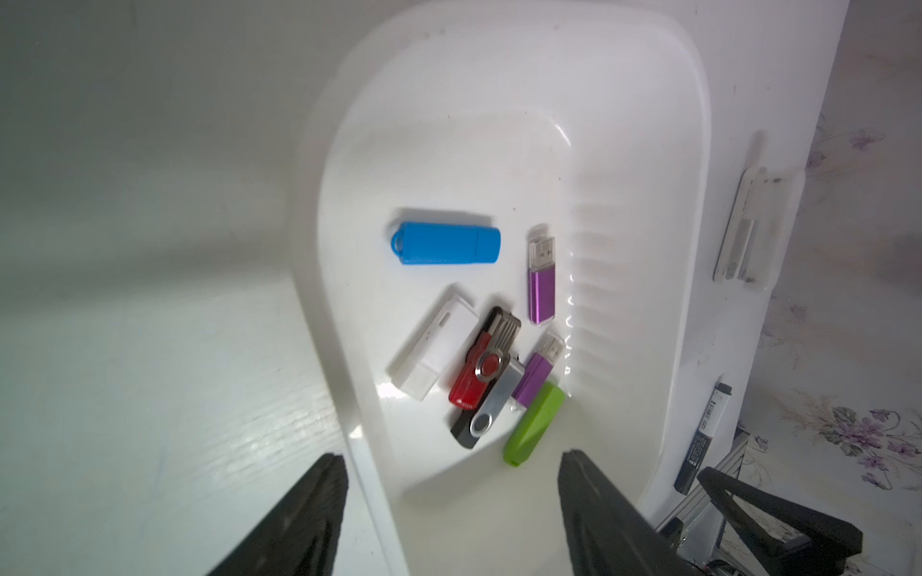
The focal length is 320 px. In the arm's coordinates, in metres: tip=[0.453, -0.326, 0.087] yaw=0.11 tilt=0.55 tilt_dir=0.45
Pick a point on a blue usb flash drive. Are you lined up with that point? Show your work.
Blue usb flash drive: pixel (443, 242)
Going straight down, the gripper lands at: (382, 358)
Gap right in the image ~ 0.030 m
Gap up in the image ~ 0.050 m
Image right, in the arm's axes = (cos(yaw), sin(yaw)) = (cos(0.11), sin(0.11)) = (0.994, 0.110)
Image up, in the arm's axes = (-sin(yaw), cos(yaw)) = (-0.110, 0.994)
Move = gap right * image right + gap up * image up = 0.030 * (0.994, 0.110) + 0.050 * (-0.110, 0.994) = (0.024, 0.053) m
Goal = tip + move = (0.453, -0.326) + (0.024, 0.053) = (0.477, -0.273) m
Distance to move = sqrt(0.024**2 + 0.053**2) = 0.058 m
Lined up (within 0.02 m)? 0.058 >= 0.02, so no
